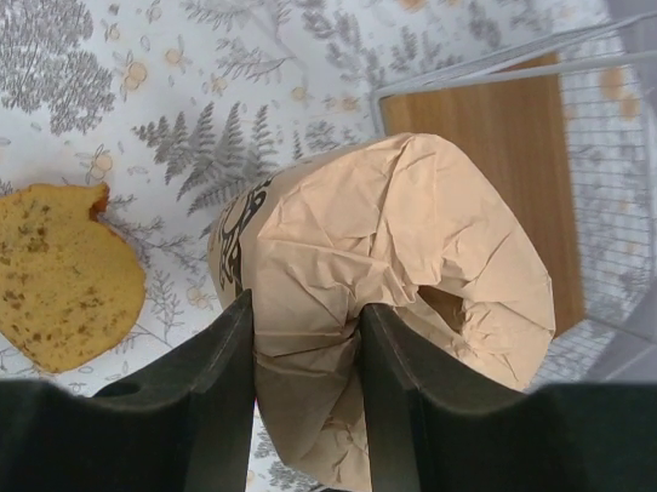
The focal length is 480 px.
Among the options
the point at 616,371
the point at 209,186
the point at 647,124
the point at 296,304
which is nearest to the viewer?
the point at 296,304

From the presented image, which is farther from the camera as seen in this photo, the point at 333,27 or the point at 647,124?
the point at 647,124

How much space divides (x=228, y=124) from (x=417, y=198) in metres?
0.219

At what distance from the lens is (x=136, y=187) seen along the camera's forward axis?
0.301 meters

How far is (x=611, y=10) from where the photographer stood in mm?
475

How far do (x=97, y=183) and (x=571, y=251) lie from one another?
438 millimetres

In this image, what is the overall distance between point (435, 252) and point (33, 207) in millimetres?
229

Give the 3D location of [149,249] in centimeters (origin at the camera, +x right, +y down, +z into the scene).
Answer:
(-11.9, 0.2, 31.3)

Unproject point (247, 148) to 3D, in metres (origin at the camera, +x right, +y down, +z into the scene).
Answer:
(-0.056, -0.068, 0.329)

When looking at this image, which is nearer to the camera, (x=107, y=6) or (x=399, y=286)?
(x=399, y=286)

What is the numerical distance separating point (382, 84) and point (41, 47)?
230 millimetres

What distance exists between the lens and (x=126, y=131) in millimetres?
292

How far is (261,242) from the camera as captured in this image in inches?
4.89

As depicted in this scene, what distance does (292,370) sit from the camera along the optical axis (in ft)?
0.421

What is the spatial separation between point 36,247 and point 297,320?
209 mm

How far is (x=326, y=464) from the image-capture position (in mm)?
140

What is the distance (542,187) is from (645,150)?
0.576ft

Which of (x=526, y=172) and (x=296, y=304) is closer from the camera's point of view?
(x=296, y=304)

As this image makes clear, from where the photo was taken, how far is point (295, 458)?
0.137 meters

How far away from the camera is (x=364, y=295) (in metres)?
0.129

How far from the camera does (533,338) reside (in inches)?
6.34

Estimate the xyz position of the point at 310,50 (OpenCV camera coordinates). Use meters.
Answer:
(-0.013, -0.139, 0.335)

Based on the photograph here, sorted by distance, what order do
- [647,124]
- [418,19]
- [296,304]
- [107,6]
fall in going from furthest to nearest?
[647,124] → [418,19] → [107,6] → [296,304]
